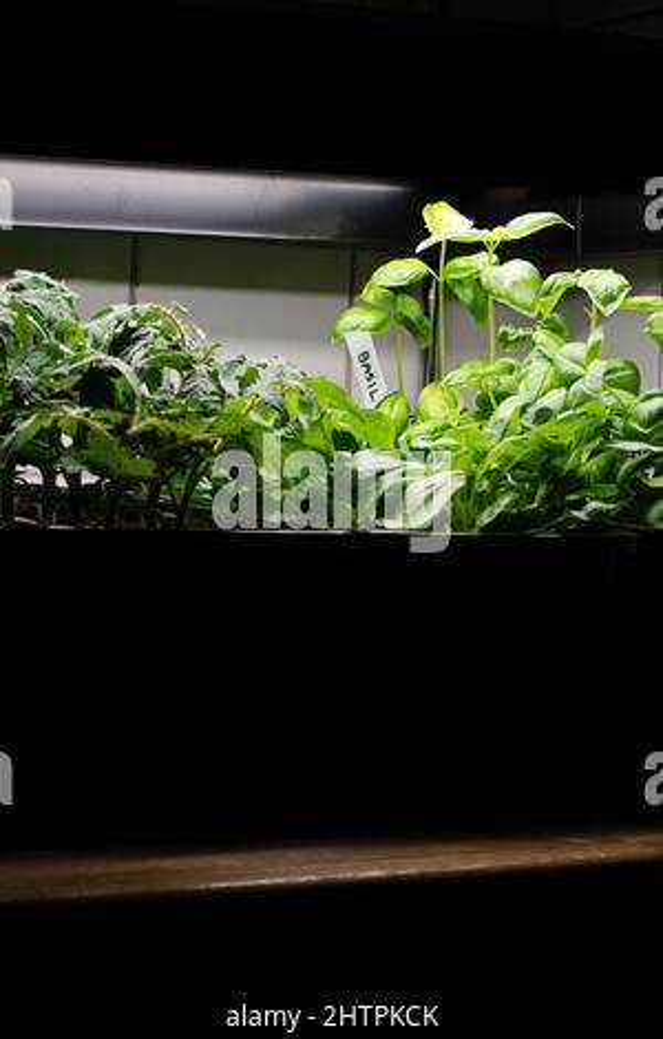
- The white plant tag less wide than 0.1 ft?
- yes
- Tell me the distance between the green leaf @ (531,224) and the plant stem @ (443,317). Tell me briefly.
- Straight line: 0.8 ft.
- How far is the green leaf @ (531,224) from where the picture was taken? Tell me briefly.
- 5.4 ft, roughly.
